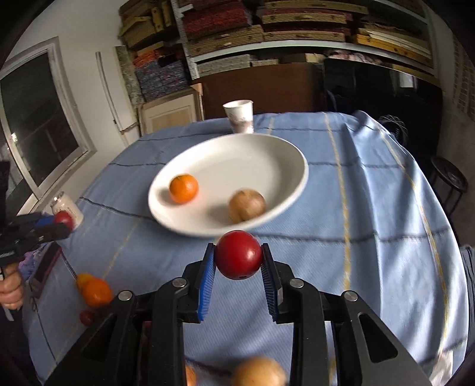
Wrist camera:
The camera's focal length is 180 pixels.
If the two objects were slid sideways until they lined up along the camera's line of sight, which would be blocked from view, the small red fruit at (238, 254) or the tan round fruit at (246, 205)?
the tan round fruit

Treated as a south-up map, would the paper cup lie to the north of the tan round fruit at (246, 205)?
no

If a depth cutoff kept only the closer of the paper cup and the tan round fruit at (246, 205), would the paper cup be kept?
no

